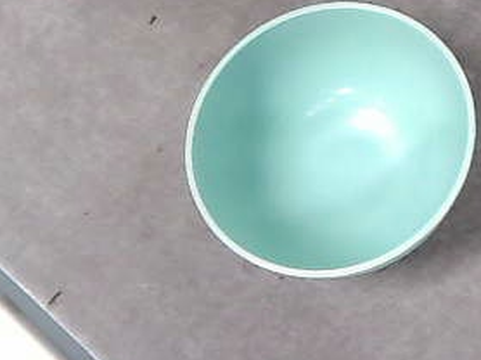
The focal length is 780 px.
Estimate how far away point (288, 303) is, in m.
0.359
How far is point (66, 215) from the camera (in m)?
0.406
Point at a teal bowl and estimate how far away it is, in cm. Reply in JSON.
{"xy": [333, 137], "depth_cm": 37.0}
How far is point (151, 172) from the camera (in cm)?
40.0
